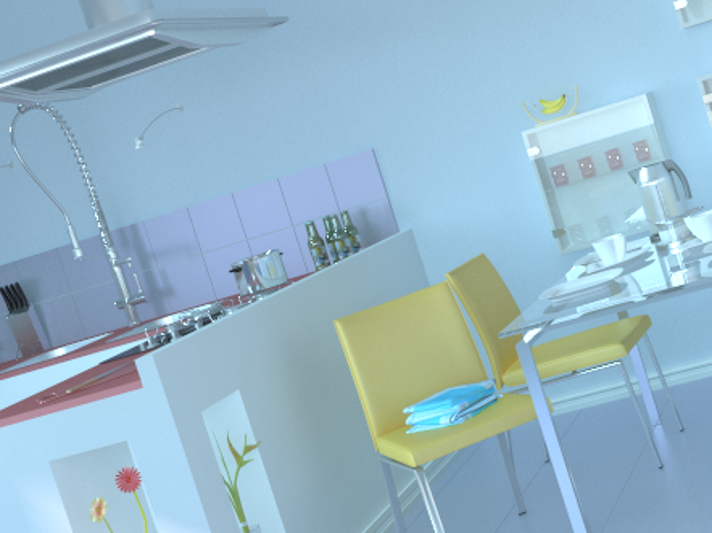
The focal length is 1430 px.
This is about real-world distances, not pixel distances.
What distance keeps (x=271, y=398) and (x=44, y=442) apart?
0.62 metres

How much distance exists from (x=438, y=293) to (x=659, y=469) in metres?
0.81

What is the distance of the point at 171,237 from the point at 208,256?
166 mm

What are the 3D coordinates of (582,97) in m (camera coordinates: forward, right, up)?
(4.95, 0.79, 0.59)

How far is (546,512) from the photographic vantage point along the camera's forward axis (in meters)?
3.98

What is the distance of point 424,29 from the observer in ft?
16.7

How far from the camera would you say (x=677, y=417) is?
4342 millimetres

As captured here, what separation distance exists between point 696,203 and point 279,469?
1.88 m

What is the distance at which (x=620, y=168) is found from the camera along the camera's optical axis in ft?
15.7

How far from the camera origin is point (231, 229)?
5.48m

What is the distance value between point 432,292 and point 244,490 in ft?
2.41

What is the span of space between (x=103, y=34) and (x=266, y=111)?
1.45 meters

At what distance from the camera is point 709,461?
392 cm

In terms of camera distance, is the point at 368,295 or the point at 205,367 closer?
the point at 205,367

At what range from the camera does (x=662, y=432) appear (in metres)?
4.41

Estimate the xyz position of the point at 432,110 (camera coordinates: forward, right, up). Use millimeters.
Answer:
(5142, 276, 564)

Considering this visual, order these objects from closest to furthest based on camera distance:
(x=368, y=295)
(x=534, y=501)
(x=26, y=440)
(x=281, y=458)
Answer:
(x=26, y=440)
(x=281, y=458)
(x=534, y=501)
(x=368, y=295)

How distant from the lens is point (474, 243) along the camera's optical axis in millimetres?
5177

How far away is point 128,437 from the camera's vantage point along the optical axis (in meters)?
3.49

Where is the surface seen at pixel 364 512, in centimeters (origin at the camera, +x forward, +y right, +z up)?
(425, 3, -72)

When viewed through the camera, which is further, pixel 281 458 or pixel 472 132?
pixel 472 132

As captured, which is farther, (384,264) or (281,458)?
(384,264)

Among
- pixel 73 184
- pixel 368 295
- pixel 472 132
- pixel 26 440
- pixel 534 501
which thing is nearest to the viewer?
pixel 26 440
